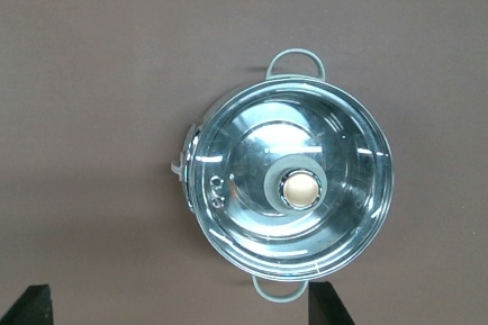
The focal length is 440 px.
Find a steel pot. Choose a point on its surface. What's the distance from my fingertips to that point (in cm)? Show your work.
Where the fingertips would meet: at (181, 290), depth: about 16.4 cm
Steel pot: at (282, 169), depth: about 47.6 cm
Forward = object depth - fingertip depth = 47.6 - 16.4 = 31.2 cm
Right of the fingertips: about 9.0 cm
Down from the fingertips: about -1.9 cm
Distance = sqrt(forward^2 + right^2 + down^2) = sqrt(31.2^2 + 9.0^2 + (-1.9)^2) = 32.5 cm
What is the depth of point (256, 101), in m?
0.559
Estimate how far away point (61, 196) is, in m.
0.638
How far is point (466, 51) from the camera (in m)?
0.631
